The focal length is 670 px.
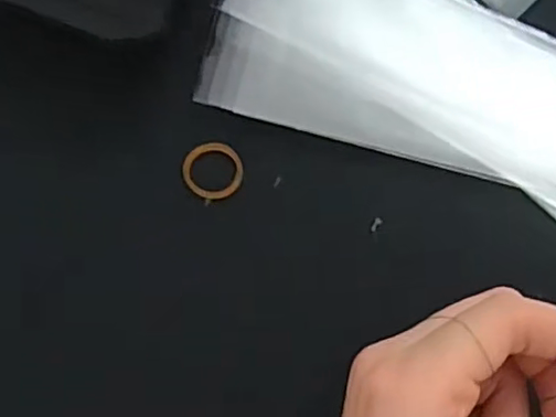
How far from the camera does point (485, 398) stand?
0.614ft

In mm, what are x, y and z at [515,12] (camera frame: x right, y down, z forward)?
(85, -69, 235)

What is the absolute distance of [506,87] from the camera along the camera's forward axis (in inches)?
9.04

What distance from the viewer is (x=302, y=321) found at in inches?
13.18

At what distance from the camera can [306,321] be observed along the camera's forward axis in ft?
1.10

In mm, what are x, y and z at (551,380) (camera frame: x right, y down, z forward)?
(77, 48, 175)

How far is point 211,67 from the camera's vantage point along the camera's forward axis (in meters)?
0.24

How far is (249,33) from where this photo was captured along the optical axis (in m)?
0.24

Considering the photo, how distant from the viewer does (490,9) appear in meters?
0.24

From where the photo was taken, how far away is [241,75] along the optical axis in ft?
0.79

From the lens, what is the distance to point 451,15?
23.8 cm
